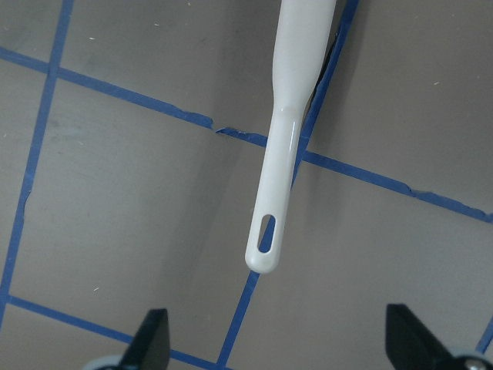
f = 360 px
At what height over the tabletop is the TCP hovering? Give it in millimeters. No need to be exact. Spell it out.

One hundred eighty millimetres.

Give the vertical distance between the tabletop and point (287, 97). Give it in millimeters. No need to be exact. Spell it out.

Sixty-five millimetres.

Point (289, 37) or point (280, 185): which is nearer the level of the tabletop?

Point (289, 37).

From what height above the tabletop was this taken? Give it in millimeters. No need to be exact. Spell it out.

Three hundred twenty-eight millimetres.

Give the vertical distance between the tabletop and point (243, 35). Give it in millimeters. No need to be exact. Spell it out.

Zero millimetres.

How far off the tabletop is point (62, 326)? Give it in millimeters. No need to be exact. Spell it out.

Zero millimetres.

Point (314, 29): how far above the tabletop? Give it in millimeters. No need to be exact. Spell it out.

Fifty-five millimetres.

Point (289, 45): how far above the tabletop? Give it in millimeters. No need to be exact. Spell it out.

Fifty-five millimetres.

